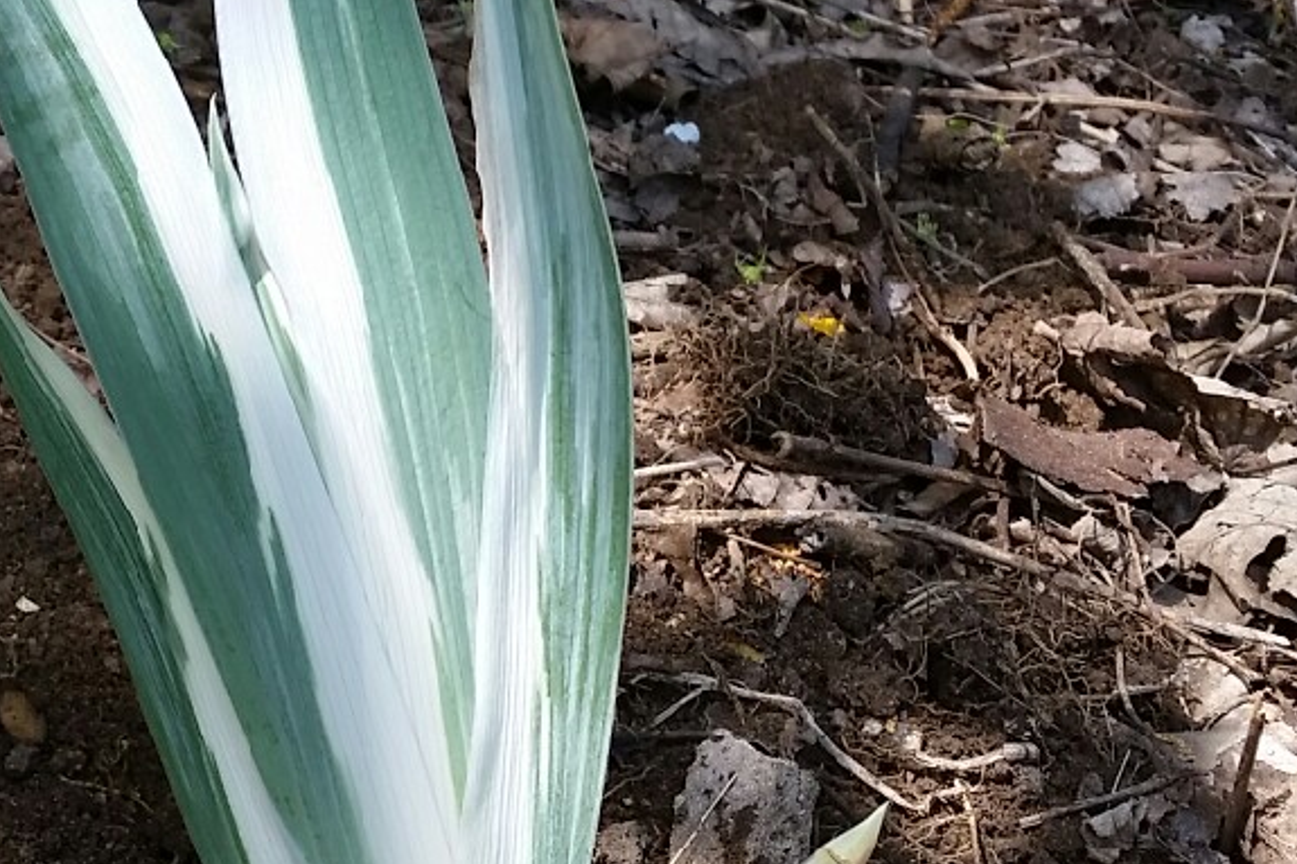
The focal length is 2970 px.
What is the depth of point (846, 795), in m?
0.719
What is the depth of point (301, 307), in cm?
61.6
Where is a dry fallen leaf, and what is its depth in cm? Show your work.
Position in the image: (1081, 452)
Opposite edges: (980, 425), (1189, 474)
Size in pixels = √((1189 − 980)² + (474 − 425)²) = 215 px
Actual size ≈ 5.8 cm
Depth = focal length × actual size / size in pixels = 2970 × 5.8 / 215 = 80.1 cm
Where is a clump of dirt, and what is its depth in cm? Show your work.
Position in the image: (792, 382)
Opposite edges: (666, 366), (925, 400)
Size in pixels = √((925 − 666)² + (400 − 366)²) = 261 px
Actual size ≈ 7.1 cm
Depth = focal length × actual size / size in pixels = 2970 × 7.1 / 261 = 80.8 cm
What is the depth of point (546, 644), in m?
0.617
